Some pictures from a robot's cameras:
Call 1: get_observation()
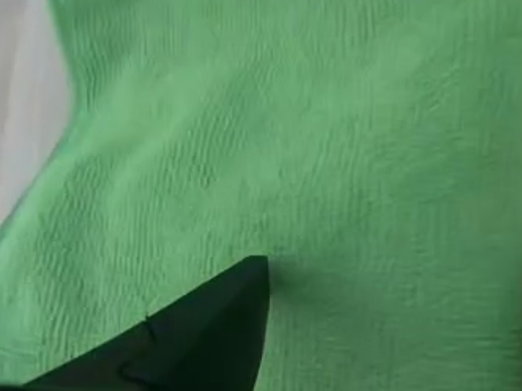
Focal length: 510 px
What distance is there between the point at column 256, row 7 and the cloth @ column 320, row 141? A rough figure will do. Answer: 6 cm.
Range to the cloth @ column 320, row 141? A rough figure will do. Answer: 13 cm.
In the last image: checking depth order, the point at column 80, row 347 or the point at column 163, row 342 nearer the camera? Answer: The point at column 163, row 342.
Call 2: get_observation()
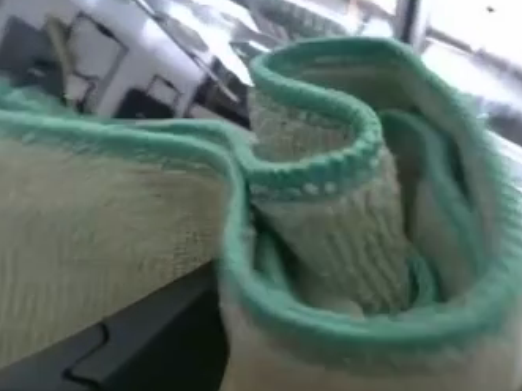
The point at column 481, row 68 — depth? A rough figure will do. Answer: 427 cm.
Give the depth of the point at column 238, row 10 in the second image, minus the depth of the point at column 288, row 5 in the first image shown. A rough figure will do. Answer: 463 cm.
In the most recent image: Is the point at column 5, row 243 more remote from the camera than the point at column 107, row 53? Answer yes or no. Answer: No.
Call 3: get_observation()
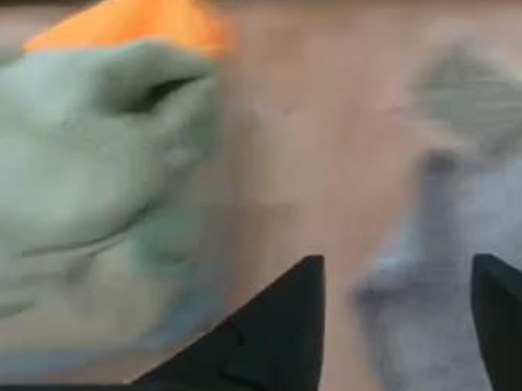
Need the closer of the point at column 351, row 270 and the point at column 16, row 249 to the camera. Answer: The point at column 16, row 249.
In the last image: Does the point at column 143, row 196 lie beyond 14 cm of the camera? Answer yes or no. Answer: Yes.
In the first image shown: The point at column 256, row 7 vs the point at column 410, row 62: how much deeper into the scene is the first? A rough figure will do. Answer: 4 cm.
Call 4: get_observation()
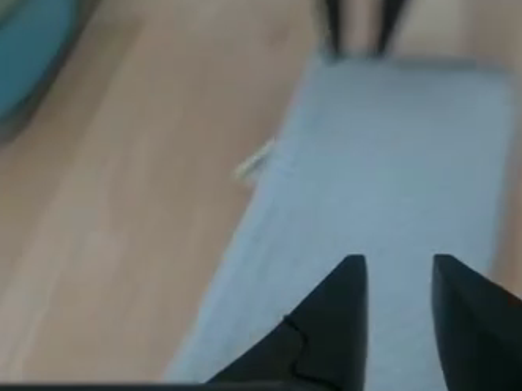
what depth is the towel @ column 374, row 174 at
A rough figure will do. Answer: 21 cm.
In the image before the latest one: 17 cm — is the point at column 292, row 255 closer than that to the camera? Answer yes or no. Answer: No.
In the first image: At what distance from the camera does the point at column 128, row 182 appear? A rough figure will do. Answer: 16 cm.
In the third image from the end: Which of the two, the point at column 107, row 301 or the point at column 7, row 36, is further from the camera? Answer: The point at column 7, row 36.
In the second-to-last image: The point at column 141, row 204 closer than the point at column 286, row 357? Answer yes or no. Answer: No.
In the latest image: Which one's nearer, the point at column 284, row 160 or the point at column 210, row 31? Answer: The point at column 284, row 160.
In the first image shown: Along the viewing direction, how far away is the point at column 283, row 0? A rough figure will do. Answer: 16 cm.
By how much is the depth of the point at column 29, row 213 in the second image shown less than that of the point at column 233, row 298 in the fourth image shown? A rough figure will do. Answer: 9 cm.
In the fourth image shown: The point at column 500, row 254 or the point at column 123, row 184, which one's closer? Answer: The point at column 500, row 254.
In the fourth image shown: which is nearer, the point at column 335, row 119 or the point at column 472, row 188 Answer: The point at column 472, row 188.
